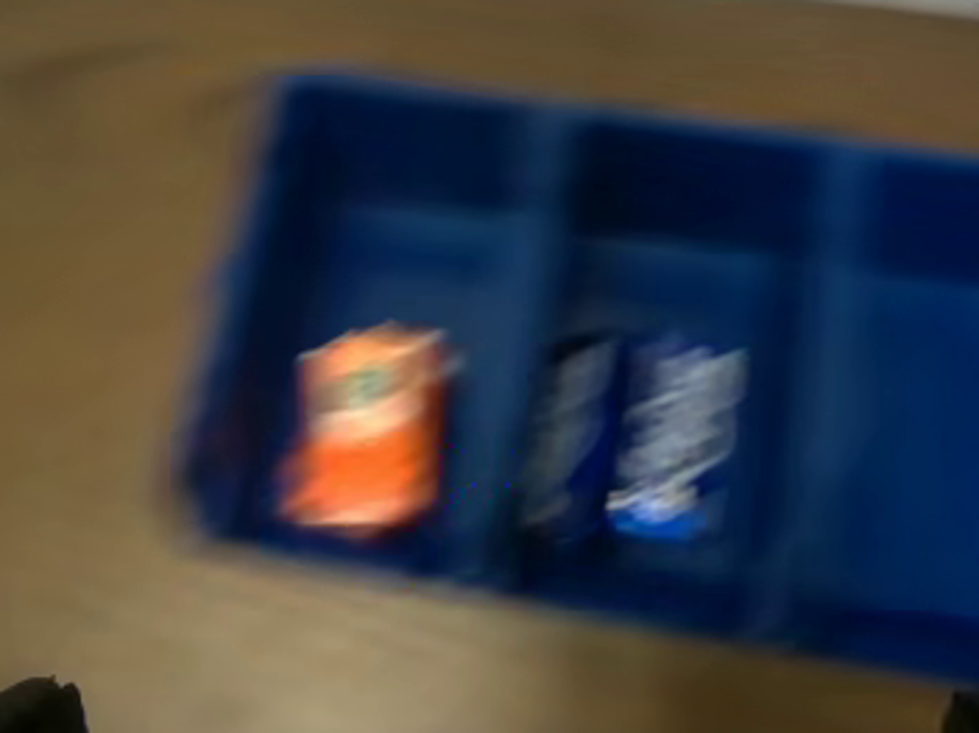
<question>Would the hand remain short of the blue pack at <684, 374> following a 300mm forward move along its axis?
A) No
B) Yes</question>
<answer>A)</answer>
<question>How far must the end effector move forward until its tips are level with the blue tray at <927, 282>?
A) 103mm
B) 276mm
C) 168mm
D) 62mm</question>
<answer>B)</answer>
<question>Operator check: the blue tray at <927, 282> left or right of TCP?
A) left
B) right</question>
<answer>B)</answer>
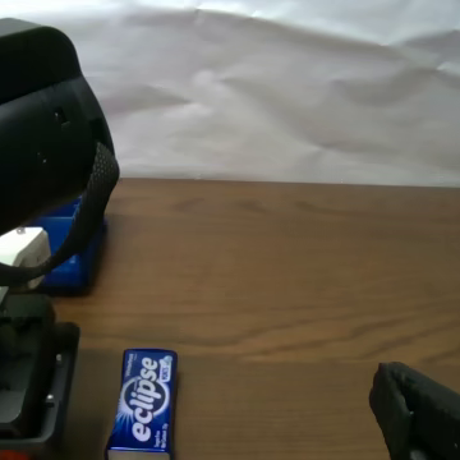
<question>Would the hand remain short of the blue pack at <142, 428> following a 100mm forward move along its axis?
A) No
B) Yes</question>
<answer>A)</answer>
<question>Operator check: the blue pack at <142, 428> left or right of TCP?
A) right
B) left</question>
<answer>B)</answer>
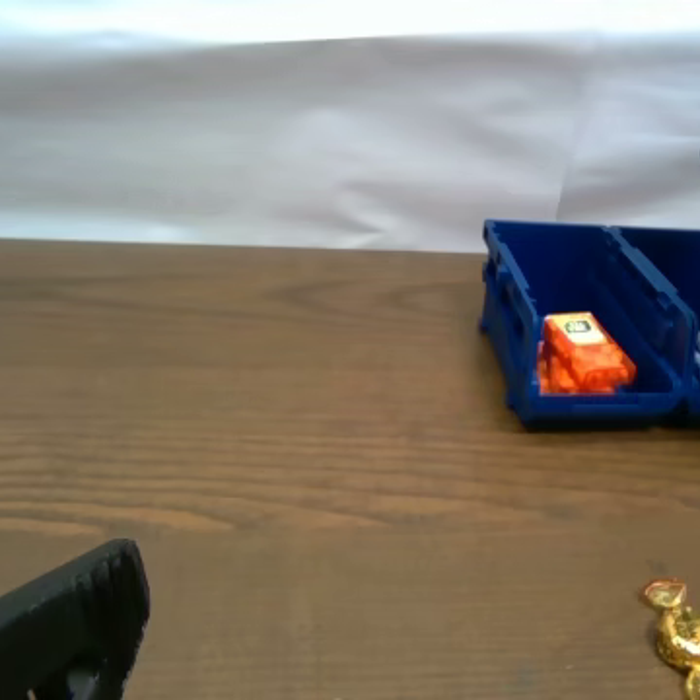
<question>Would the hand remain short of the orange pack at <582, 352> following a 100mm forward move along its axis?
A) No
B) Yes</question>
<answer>B)</answer>
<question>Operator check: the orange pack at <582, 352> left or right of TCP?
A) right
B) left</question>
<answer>A)</answer>
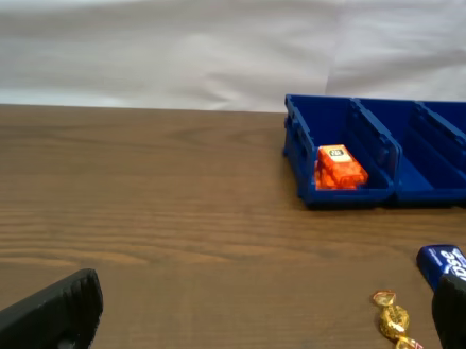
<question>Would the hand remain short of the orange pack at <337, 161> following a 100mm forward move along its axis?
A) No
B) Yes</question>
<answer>B)</answer>
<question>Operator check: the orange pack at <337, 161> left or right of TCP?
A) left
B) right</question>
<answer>B)</answer>
